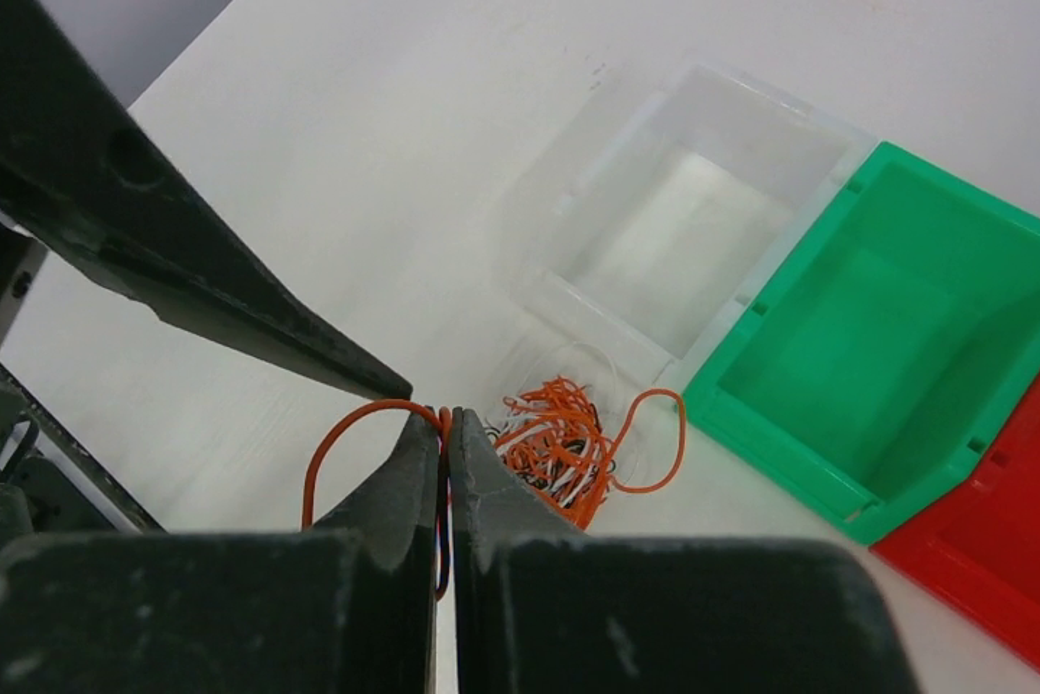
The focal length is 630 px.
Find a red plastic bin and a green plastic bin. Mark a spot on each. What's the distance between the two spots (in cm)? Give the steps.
Red plastic bin: at (980, 528), depth ≈ 33.9 cm
Green plastic bin: at (865, 376), depth ≈ 37.5 cm
Difference in the image plane ≈ 9.1 cm
Depth difference = 37.5 − 33.9 = 3.6 cm
Distance = √(difference in the image plane² + depth difference²) = √(9.1² + 3.6²) = 9.8 cm
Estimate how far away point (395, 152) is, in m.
0.484
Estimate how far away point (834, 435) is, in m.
0.367
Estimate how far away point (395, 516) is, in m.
0.083
